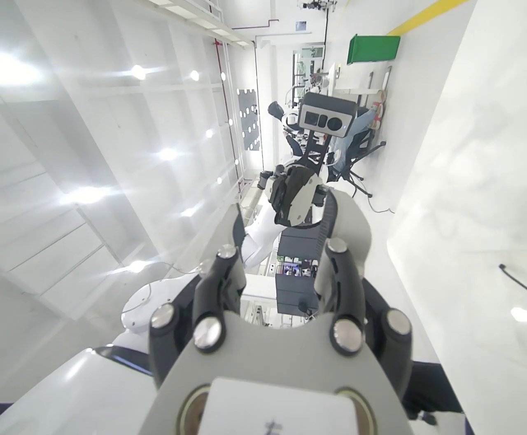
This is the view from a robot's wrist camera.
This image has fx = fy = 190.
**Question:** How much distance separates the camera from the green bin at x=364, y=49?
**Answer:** 1.90 m

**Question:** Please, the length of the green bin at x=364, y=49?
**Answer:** 0.48 m

